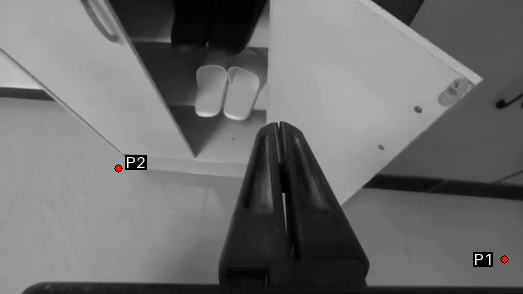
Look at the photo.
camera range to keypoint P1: 89 centimeters.
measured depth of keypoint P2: 108 centimeters.
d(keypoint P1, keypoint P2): 145 centimeters.
